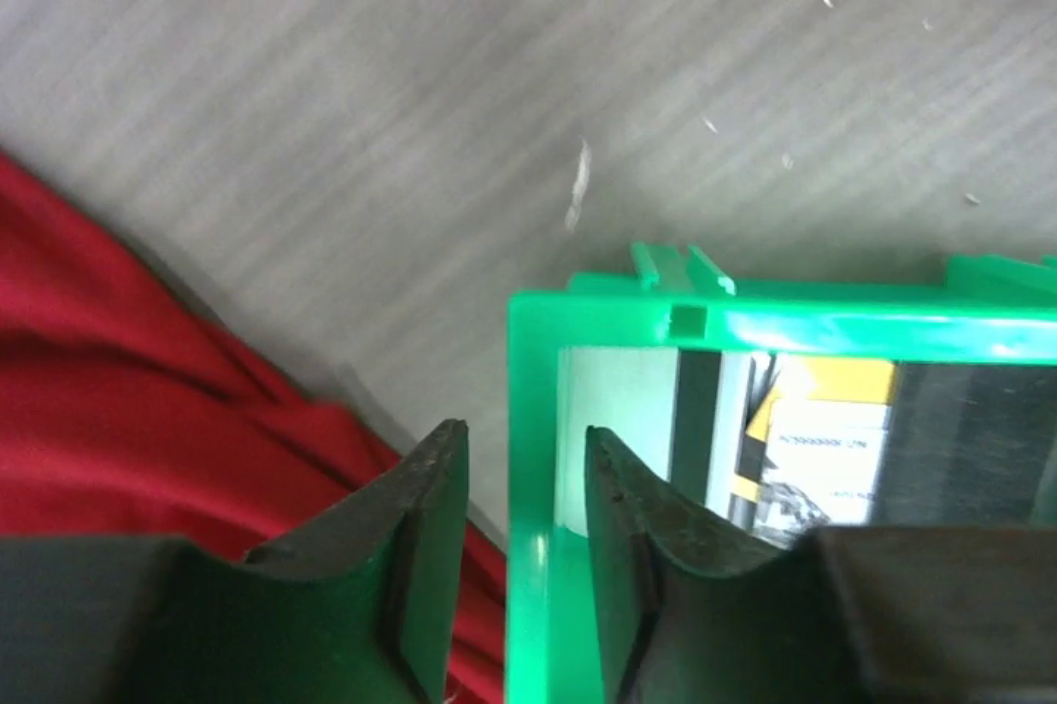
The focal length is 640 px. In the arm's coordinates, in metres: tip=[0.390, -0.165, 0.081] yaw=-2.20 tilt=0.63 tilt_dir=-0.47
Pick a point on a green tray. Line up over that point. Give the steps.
Green tray: at (981, 321)
Spot straight below the gripper: (523, 431)
Error right in the image: about 0.085 m
Error up in the image: about 0.033 m
Image right, in the arm's axes = (cos(yaw), sin(yaw)) = (cos(-2.20), sin(-2.20)) = (-0.589, -0.808)
Image up, in the arm's axes = (-sin(yaw), cos(yaw)) = (0.808, -0.589)
Move = error right * image right + error up * image up = 0.085 * (-0.589, -0.808) + 0.033 * (0.808, -0.589) = (-0.023, -0.088) m
New position = tip + move = (0.390, -0.165) + (-0.023, -0.088) = (0.367, -0.253) m
Length of the move = sqrt((-0.023)^2 + (-0.088)^2) = 0.091 m
Lined up before moving (within 0.02 m)? 0.091 >= 0.02, so no
